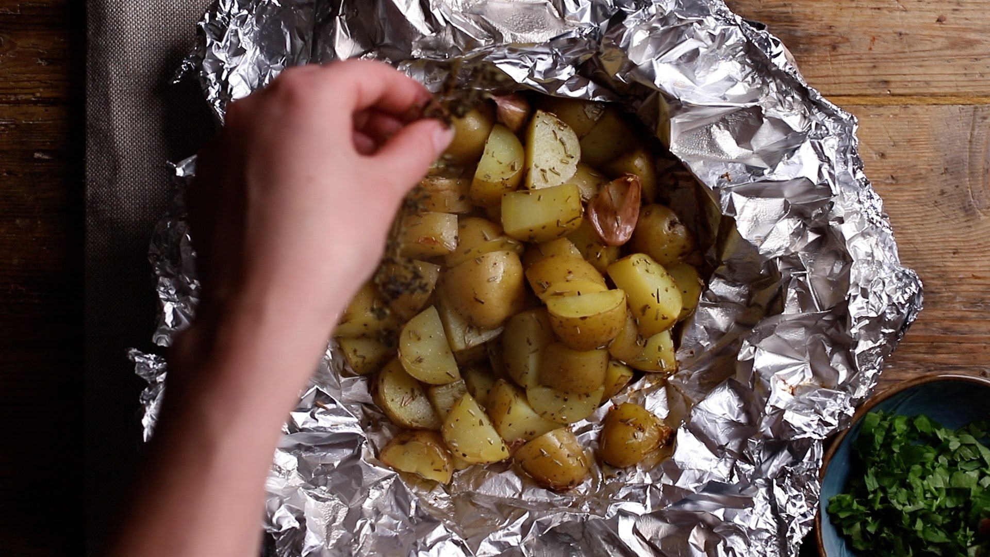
Tell me the distance from the camera to the potato wedge at (486, 289).
roughly 0.575m

Estimate the distance from the camera to pixel (408, 351).
roughly 0.586m

Of pixel (368, 203) and pixel (65, 104), which one is farther from the camera?
pixel (65, 104)

What's the distance to pixel (611, 148) from the camera position?
roughly 0.604m

Give me the depth of the cut potato half at (419, 455).
roughly 0.589m

